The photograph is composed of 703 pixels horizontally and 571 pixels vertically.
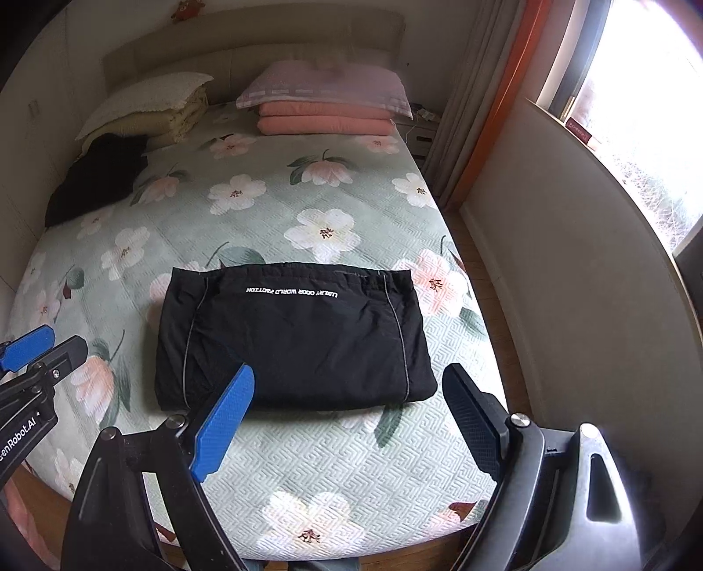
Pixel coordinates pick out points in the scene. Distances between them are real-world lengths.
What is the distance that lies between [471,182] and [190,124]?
163.6cm

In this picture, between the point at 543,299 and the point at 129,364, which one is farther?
the point at 543,299

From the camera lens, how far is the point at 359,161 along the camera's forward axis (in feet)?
3.026

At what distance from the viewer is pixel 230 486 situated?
37.0 cm

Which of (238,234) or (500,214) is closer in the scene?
(238,234)

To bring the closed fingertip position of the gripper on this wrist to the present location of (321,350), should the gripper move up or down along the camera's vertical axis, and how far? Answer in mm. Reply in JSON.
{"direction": "down", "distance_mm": 60}

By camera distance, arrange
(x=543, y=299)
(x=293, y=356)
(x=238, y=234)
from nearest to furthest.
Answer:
(x=293, y=356)
(x=238, y=234)
(x=543, y=299)

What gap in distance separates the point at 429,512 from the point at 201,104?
73.46 inches

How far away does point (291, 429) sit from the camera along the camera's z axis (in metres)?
0.448

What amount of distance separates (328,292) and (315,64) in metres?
1.088

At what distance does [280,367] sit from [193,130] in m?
1.284

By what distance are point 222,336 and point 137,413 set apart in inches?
11.54

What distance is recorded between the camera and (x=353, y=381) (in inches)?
16.95

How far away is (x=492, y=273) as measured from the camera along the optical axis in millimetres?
1410

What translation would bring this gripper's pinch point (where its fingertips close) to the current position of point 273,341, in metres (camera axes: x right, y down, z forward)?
(-0.127, 0.044, 0.302)

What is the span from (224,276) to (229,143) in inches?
31.00

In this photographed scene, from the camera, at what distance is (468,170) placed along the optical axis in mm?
1394

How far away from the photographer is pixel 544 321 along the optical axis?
3.367 feet

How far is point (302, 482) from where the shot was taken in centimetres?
39.8

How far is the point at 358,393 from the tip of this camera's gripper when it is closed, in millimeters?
326

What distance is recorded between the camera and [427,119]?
56.53 inches

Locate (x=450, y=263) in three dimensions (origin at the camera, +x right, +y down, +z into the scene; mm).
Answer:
(278, -81, 709)

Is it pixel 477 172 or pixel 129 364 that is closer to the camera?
pixel 129 364

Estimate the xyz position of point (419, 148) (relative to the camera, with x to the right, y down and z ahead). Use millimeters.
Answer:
(470, -962, 1582)

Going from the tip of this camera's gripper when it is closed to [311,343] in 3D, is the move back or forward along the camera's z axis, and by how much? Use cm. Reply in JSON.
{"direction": "forward", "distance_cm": 31.4}

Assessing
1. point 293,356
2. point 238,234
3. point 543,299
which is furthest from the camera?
point 543,299

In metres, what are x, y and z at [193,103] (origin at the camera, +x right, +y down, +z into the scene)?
(-0.795, -0.966, 0.964)
